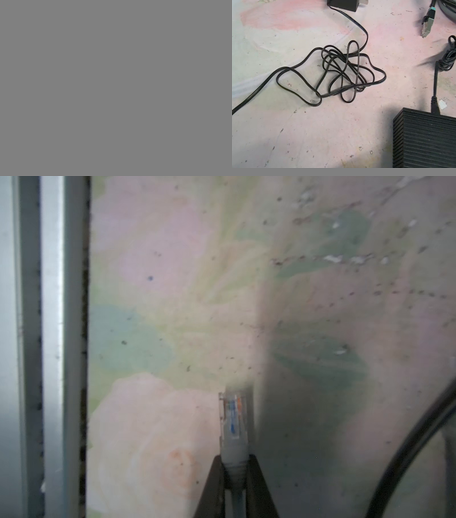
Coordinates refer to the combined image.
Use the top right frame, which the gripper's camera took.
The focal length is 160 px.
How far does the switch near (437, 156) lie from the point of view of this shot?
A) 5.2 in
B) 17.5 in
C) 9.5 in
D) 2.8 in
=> A
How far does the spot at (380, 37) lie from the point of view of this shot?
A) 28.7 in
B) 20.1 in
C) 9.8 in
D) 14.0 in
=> C
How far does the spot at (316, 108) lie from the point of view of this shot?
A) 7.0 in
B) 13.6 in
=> A
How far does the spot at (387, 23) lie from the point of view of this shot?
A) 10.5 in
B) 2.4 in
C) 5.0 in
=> A
